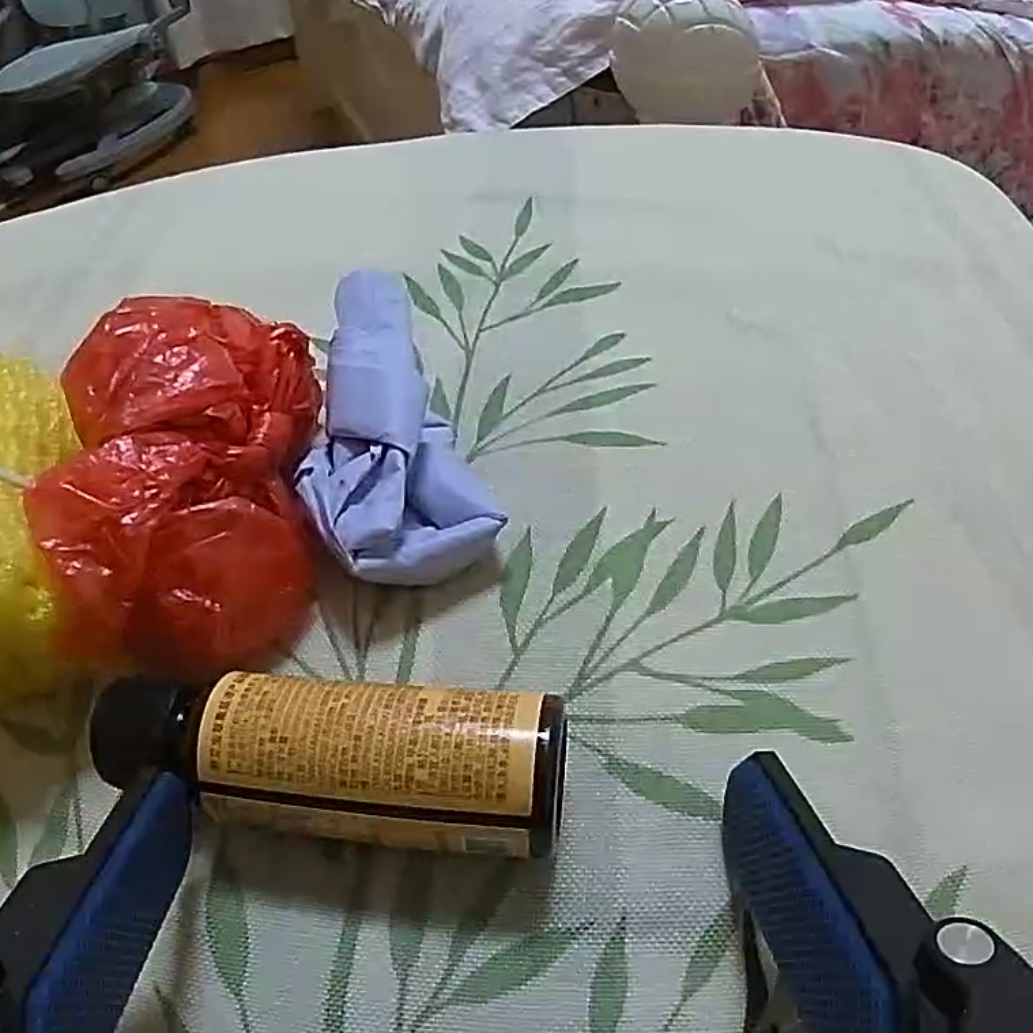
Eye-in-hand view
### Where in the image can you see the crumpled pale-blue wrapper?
column 388, row 464

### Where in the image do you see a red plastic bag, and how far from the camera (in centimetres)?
column 170, row 505, 12.8 cm

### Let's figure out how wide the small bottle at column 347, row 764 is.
2.2 cm.

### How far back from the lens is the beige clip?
No beige clip in view.

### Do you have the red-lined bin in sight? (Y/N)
N.

